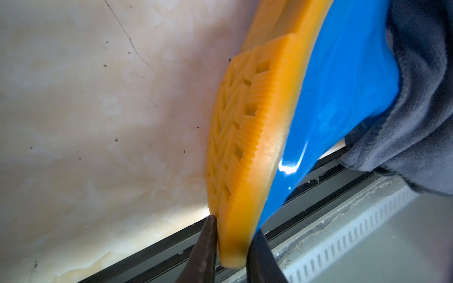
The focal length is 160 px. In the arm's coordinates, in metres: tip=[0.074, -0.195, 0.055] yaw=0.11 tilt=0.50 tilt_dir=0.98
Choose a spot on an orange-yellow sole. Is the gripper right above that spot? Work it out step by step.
Orange-yellow sole: pixel (260, 118)
Where the gripper would land: (228, 226)
Error right in the image ≈ -0.001 m
Error up in the image ≈ 0.060 m
Image right, in the arm's axes = (cos(yaw), sin(yaw)) = (cos(0.11), sin(0.11)) = (0.994, 0.110)
Image up, in the arm's axes = (-sin(yaw), cos(yaw)) = (-0.110, 0.994)
Move = error right * image right + error up * image up = -0.001 * (0.994, 0.110) + 0.060 * (-0.110, 0.994) = (-0.008, 0.060) m
Goal = tip + move = (0.074, -0.195) + (-0.008, 0.060) = (0.066, -0.135) m
Length of the move = sqrt((-0.008)^2 + 0.060^2) = 0.061 m
Lined up (within 0.02 m)? 0.061 >= 0.02, so no
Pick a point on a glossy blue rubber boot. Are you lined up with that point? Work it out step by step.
Glossy blue rubber boot: pixel (350, 86)
Where the gripper would land: (228, 226)
Error right in the image ≈ 0.056 m
Error up in the image ≈ 0.075 m
Image right, in the arm's axes = (cos(yaw), sin(yaw)) = (cos(0.11), sin(0.11)) = (0.994, 0.110)
Image up, in the arm's axes = (-sin(yaw), cos(yaw)) = (-0.110, 0.994)
Move = error right * image right + error up * image up = 0.056 * (0.994, 0.110) + 0.075 * (-0.110, 0.994) = (0.047, 0.081) m
Goal = tip + move = (0.074, -0.195) + (0.047, 0.081) = (0.121, -0.114) m
Length of the move = sqrt(0.047^2 + 0.081^2) = 0.094 m
Lined up (within 0.02 m)? 0.094 >= 0.02, so no
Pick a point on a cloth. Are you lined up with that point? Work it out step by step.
Cloth: pixel (401, 142)
Where the gripper would land: (228, 226)
Error right in the image ≈ 0.138 m
Error up in the image ≈ 0.043 m
Image right, in the arm's axes = (cos(yaw), sin(yaw)) = (cos(0.11), sin(0.11)) = (0.994, 0.110)
Image up, in the arm's axes = (-sin(yaw), cos(yaw)) = (-0.110, 0.994)
Move = error right * image right + error up * image up = 0.138 * (0.994, 0.110) + 0.043 * (-0.110, 0.994) = (0.132, 0.058) m
Goal = tip + move = (0.074, -0.195) + (0.132, 0.058) = (0.206, -0.137) m
Length of the move = sqrt(0.132^2 + 0.058^2) = 0.144 m
Lined up (within 0.02 m)? 0.144 >= 0.02, so no
